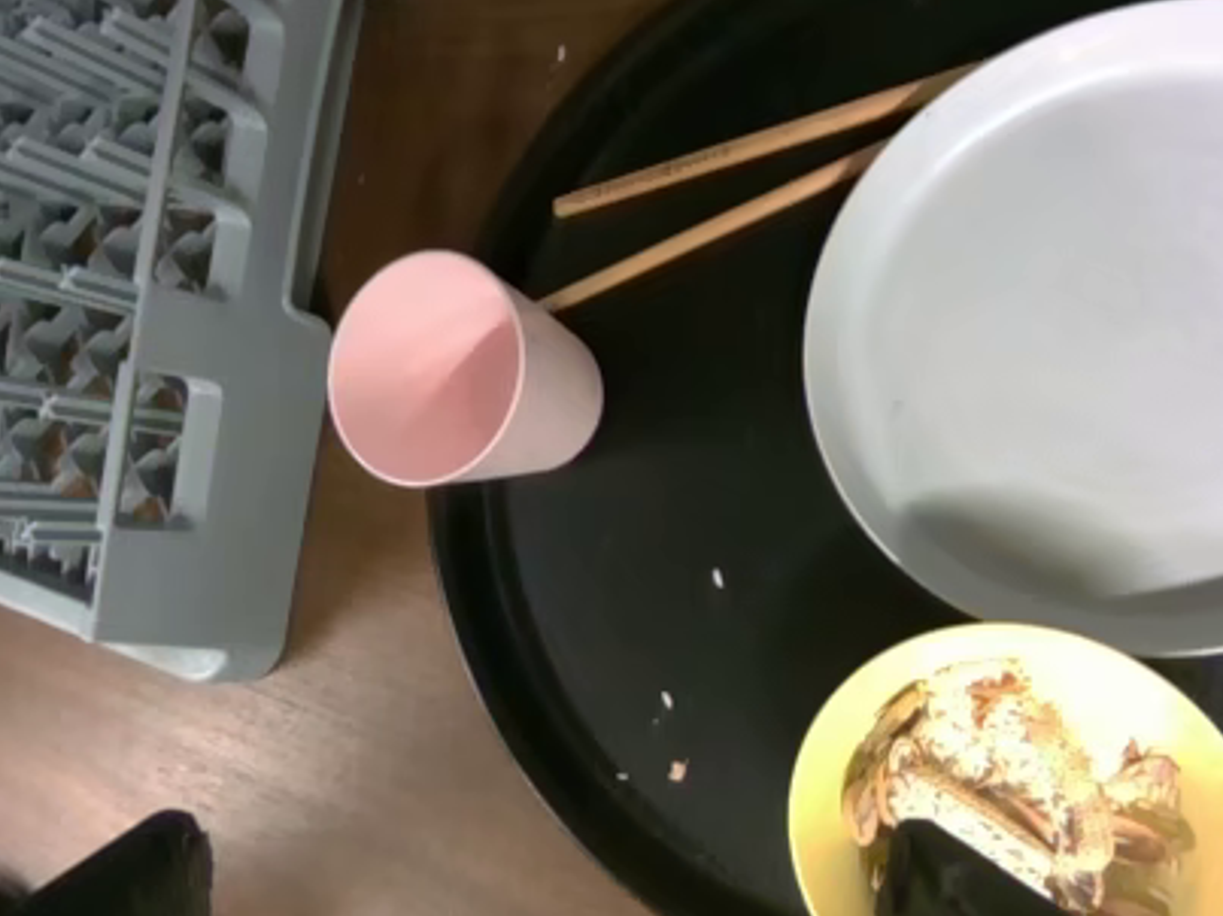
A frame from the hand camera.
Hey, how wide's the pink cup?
9.0 cm
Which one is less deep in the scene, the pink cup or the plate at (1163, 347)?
The plate
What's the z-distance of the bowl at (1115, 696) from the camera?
27.6 cm
